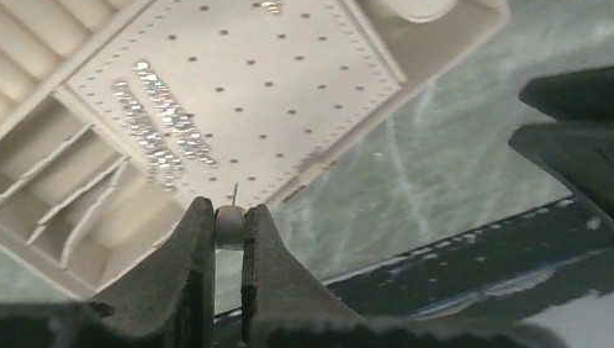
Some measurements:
Query: What distance separates the perforated panel near (280, 80) from the camera?
A) 106 mm
B) 447 mm
C) 218 mm
Result: C)
Query: What distance separates the small pale round stud near (229, 222) from the camera?
A) 57 mm
B) 121 mm
C) 83 mm
D) 39 mm
Result: B)
Query: What distance separates the spot at pixel (561, 237) from the camera?
A) 266 mm
B) 445 mm
Result: B)
Query: What distance separates the spot at pixel (4, 37) from the camera?
A) 183 mm
B) 83 mm
Result: A)
